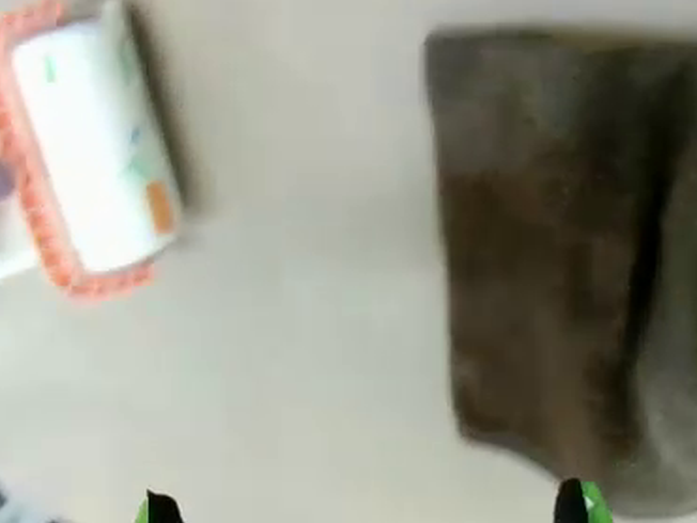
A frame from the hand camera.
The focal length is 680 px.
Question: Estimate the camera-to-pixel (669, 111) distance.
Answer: 0.181 m.

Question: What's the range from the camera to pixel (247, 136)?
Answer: 0.286 m.

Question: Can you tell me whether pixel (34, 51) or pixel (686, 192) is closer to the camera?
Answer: Pixel (686, 192).

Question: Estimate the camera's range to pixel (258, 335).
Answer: 0.338 m.

